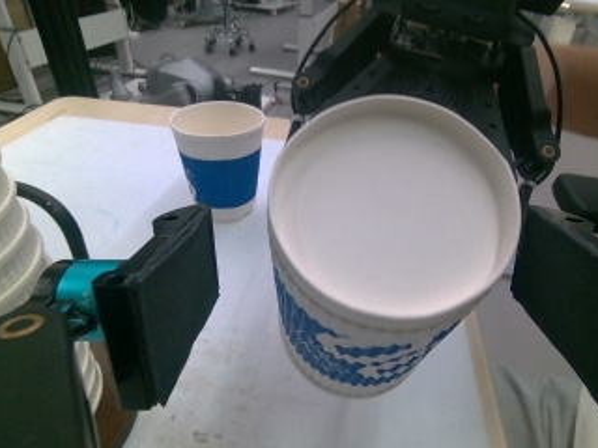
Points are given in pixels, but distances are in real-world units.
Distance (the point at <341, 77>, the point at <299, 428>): 7.5 in
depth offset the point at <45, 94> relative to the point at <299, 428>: 75.1 in
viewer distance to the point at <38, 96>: 80.9 in
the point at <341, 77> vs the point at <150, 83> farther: the point at <150, 83>
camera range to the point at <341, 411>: 9.5 in
